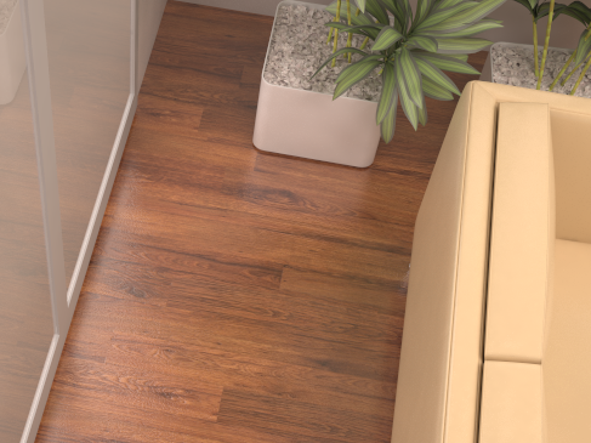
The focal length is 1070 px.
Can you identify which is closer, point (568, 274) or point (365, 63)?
point (568, 274)

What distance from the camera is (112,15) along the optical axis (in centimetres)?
314

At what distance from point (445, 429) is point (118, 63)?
1.67 meters

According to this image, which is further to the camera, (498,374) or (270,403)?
(270,403)

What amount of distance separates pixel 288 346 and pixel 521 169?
948mm

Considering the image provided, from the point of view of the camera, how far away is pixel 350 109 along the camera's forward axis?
3.62 m

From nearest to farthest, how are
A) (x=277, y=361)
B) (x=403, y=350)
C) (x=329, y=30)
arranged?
(x=403, y=350) → (x=277, y=361) → (x=329, y=30)

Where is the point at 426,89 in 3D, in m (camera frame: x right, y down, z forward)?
(0.41, -0.41, 3.60)

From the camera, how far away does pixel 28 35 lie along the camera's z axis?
224 cm

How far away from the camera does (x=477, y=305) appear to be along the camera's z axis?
249 centimetres

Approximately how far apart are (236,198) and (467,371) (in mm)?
1474

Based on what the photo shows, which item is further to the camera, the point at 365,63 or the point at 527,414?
the point at 365,63

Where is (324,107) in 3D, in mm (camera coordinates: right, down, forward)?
(90, -365, 3629)

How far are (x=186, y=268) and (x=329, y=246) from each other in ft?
1.58

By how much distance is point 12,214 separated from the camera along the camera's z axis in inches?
92.2

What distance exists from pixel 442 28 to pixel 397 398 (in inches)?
43.5

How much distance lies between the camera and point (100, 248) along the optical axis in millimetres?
3463

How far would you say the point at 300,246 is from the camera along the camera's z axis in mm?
3569

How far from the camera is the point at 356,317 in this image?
11.2ft

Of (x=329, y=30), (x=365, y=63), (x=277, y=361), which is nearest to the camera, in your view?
(x=277, y=361)

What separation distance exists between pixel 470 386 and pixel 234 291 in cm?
122

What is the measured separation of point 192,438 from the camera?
3061mm

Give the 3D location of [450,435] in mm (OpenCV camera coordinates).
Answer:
(327, 448, 2267)
